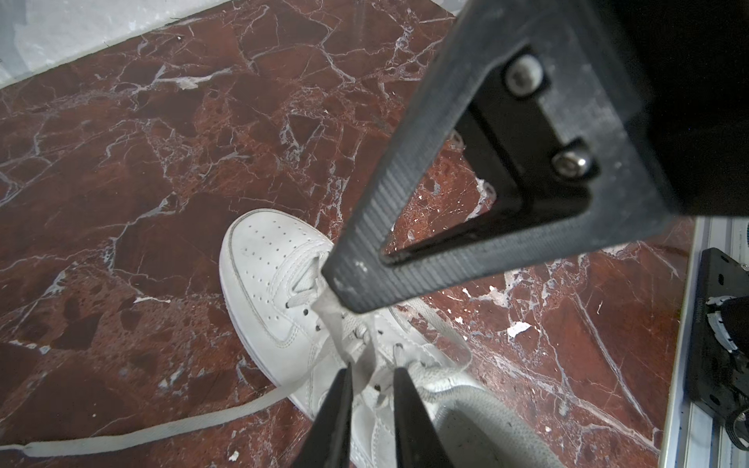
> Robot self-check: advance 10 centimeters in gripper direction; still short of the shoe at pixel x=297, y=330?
no
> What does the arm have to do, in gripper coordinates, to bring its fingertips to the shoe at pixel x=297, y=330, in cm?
left 4.8, down 4.4 and forward 6.8
